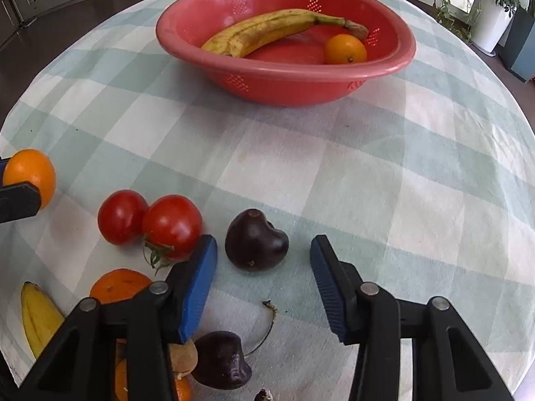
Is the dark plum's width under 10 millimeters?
No
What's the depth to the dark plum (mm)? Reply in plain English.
Estimated at 110 millimeters.
